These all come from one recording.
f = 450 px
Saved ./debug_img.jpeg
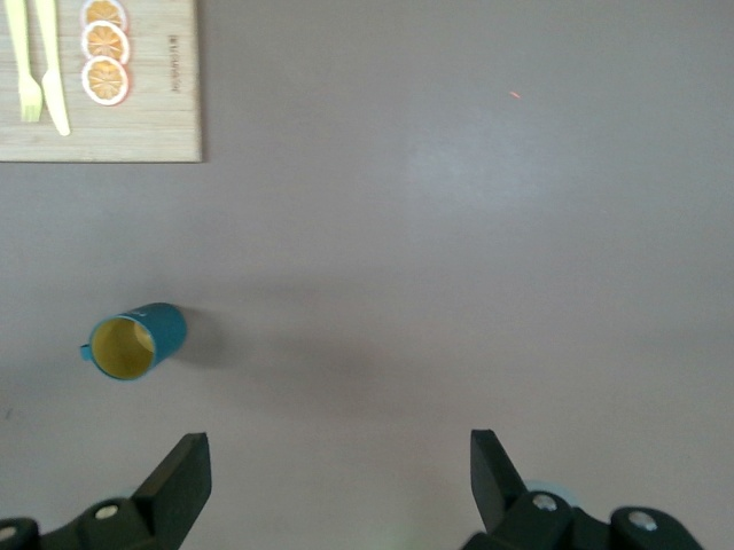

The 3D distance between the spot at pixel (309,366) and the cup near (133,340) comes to 9.3 in.
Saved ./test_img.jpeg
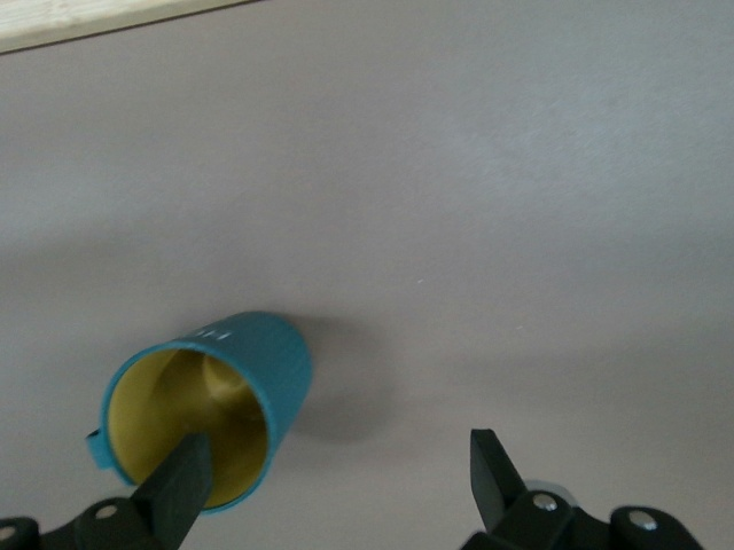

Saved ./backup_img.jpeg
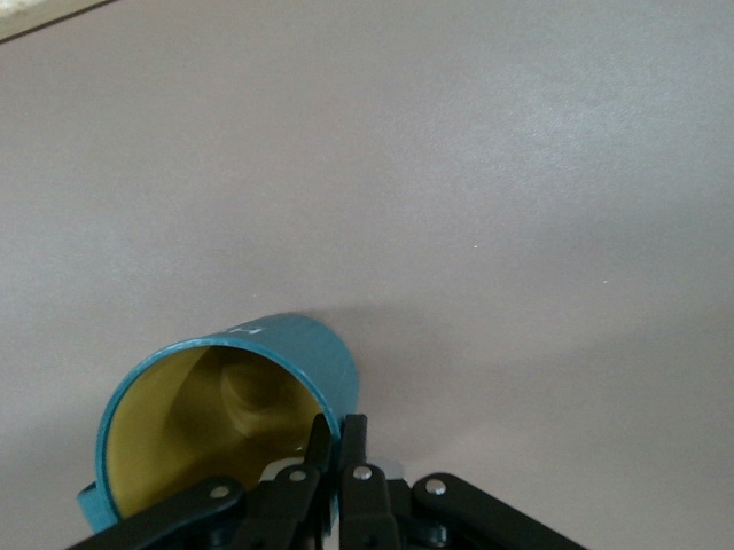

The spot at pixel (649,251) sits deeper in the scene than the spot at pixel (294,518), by 5.0 in.
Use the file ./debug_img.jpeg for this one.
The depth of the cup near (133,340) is 23.2 in.
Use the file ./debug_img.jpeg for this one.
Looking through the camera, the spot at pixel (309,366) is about 24.5 in away.
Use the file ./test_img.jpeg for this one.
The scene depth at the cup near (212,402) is 10.9 in.
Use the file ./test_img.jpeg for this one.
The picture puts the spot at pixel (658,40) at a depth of 9.9 in.
